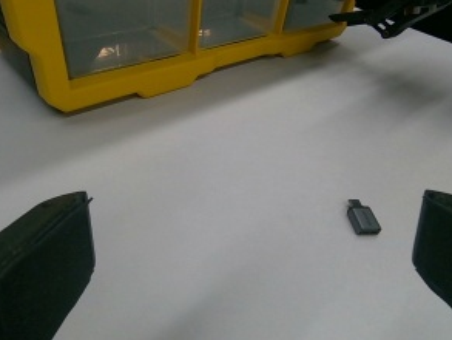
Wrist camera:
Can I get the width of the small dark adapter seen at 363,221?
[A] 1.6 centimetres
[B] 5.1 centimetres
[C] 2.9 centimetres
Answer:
A
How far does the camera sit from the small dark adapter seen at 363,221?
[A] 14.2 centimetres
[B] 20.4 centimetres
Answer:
B
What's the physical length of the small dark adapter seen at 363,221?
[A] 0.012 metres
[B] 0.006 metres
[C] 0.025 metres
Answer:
C
